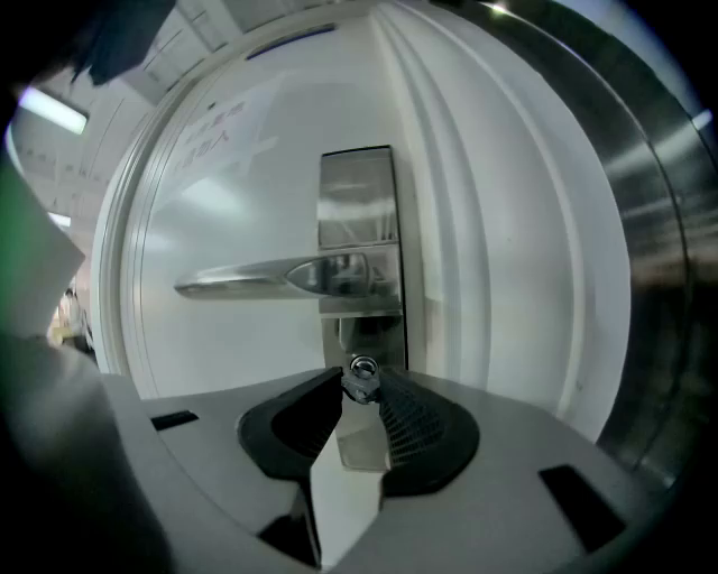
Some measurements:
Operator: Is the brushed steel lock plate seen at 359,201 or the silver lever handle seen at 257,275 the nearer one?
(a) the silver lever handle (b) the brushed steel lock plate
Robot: a
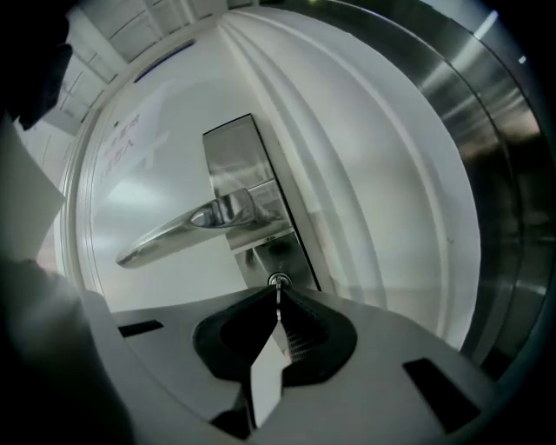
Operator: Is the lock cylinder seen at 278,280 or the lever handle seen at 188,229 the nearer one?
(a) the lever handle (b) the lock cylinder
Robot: a
